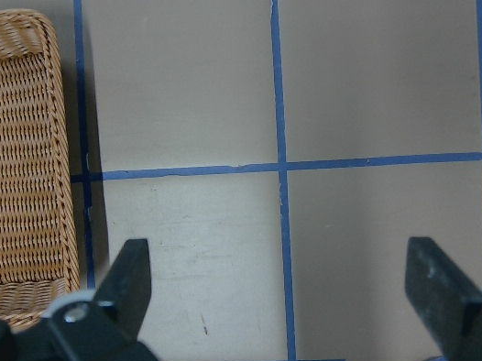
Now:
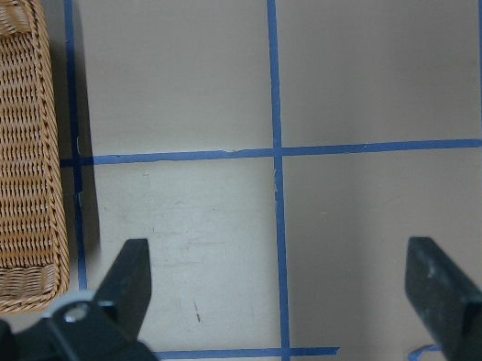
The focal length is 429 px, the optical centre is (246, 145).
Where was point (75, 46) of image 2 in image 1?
[85, 65]
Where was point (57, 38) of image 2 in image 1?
[68, 59]
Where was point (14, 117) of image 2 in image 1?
[26, 135]
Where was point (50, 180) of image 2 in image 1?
[61, 195]
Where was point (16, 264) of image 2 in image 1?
[27, 278]
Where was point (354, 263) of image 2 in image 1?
[359, 276]
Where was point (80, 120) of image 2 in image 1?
[89, 137]
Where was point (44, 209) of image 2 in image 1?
[55, 224]
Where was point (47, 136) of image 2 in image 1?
[58, 153]
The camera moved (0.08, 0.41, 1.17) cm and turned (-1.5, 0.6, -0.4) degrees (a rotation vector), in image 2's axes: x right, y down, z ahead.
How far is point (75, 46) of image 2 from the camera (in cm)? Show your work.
Match in image 1: (85, 65)
Lens distortion: small
Without the rotation = (85, 65) rotated by (1.5, -0.6, 0.4) degrees = (80, 52)
Disparity in y = 52 - 46 = 6 px, too small to triangulate
Depth ≈ 49.8 cm
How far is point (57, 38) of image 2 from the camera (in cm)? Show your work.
Match in image 1: (68, 59)
Lens distortion: small
Without the rotation = (68, 59) rotated by (1.5, -0.6, 0.4) degrees = (62, 46)
Disparity in y = 46 - 38 = 8 px, too small to triangulate
Depth ≈ 49.8 cm
